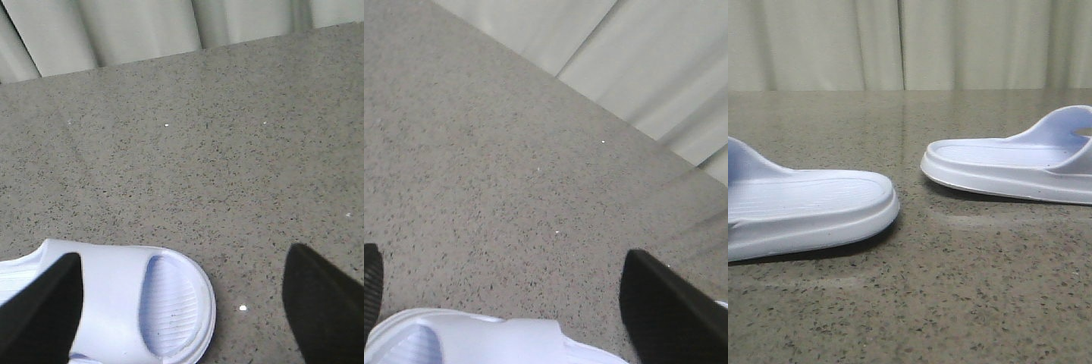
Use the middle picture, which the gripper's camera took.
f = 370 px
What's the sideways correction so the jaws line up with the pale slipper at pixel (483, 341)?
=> Left 0.5 inches
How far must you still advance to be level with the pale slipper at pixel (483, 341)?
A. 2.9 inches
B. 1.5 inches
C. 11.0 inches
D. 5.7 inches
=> A
